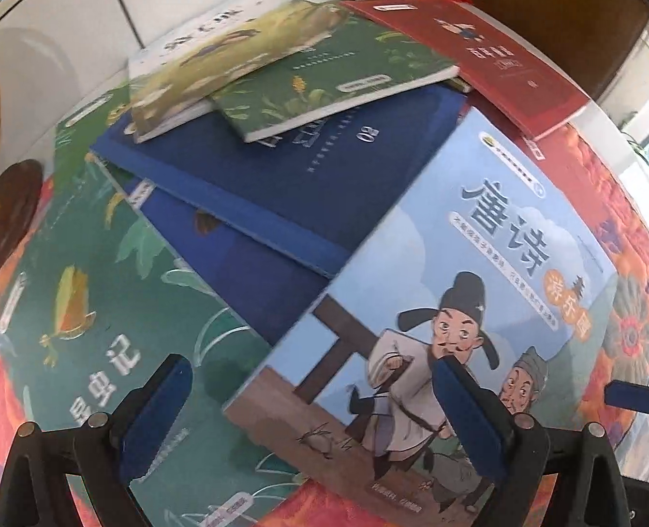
Verify: the surface at x=192, y=32 has smaller depth from the camera than the surface at x=259, y=157.
A: No B: Yes
A
Estimate how far from the lens the surface at x=191, y=440 is.
A: 109 mm B: 202 mm
A
Tell me the distance from the camera to the surface at x=165, y=508.
A: 94 mm B: 154 mm
A
Give me the range from the camera to the surface at x=97, y=385.
A: 230 mm B: 114 mm
B
Depth to the surface at x=504, y=117, please.
A: 252 mm B: 168 mm
B
